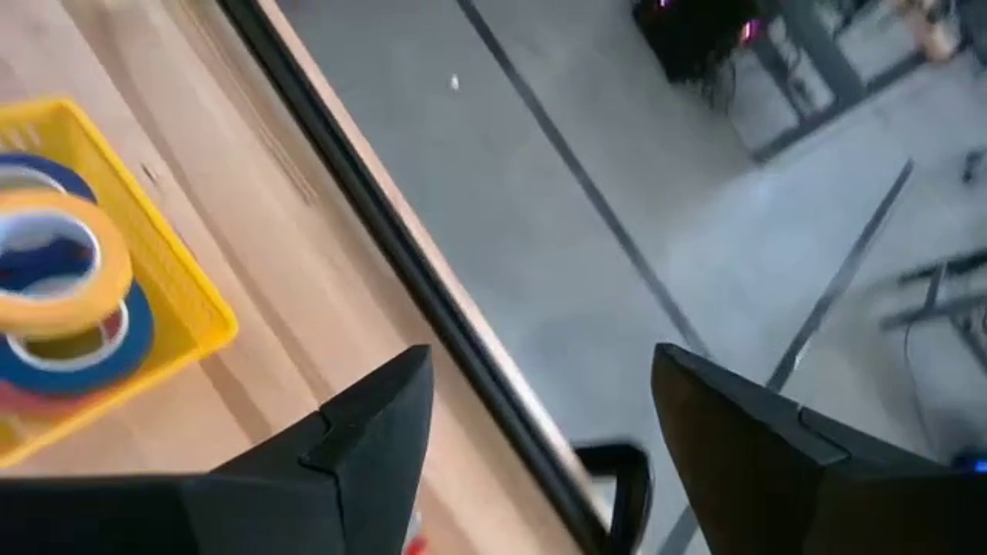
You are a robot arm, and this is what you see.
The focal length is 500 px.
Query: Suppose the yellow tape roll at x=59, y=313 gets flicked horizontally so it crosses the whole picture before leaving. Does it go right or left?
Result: right
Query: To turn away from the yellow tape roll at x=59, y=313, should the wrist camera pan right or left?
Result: right
